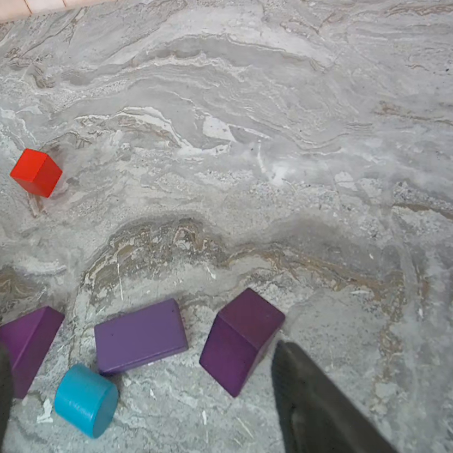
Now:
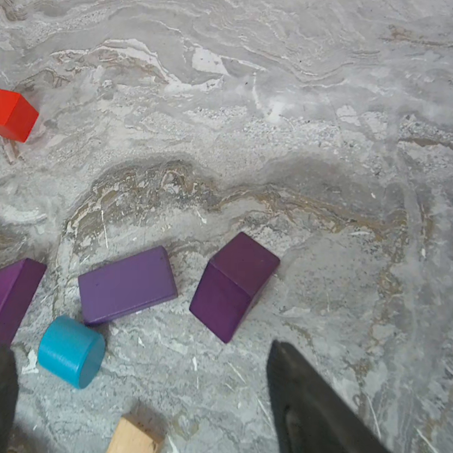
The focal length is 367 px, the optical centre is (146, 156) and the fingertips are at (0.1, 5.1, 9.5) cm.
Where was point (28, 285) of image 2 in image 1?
[46, 333]
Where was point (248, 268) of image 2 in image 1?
[255, 322]
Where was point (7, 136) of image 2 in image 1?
[33, 191]
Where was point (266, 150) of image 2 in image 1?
[270, 211]
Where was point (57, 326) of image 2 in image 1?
[73, 374]
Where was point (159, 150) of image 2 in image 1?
[172, 208]
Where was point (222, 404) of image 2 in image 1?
out of view
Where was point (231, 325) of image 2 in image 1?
[239, 378]
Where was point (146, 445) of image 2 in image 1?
out of view
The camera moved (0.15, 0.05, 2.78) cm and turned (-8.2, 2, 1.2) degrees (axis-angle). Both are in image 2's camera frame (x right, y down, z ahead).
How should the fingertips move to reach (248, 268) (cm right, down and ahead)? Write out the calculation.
In image 1: (255, 322)
Lens distortion: small
Without the rotation = (255, 322) rotated by (8.2, -2, -1.2) degrees = (239, 259)
Parallax in x = 239 − 248 = -9 px, too small to triangulate
Depth by eye ≈ 20.9 cm
Right of the camera ≈ 5.9 cm
Down from the camera ≈ 6.0 cm
From the fingertips = (right, down, depth) − fingertips = (5.9, 6.0, 20.9) − (0.1, 5.1, 9.5) = (5.8, 0.9, 11.4) cm
Is that point where the fingertips would close? no
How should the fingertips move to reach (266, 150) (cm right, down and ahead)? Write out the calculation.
In image 1: (270, 211)
Lens distortion: small, but non-square pixels can throw off triangulation
Depth by eye ≈ 25.5 cm
Right of the camera = (x − centre x) × depth ÷ focal length = (266 − 146) × 25.5 ÷ 367 = 8.3 cm
Down from the camera = (y − centre y) × depth ÷ focal length = (150 − 156) × 25.5 ÷ 367 = -0.4 cm
From the fingertips = (right, down, depth) − fingertips = (8.3, -0.4, 25.5) − (0.1, 5.1, 9.5) = (8.2, -5.5, 16.0) cm
Is that point where the fingertips would close? no
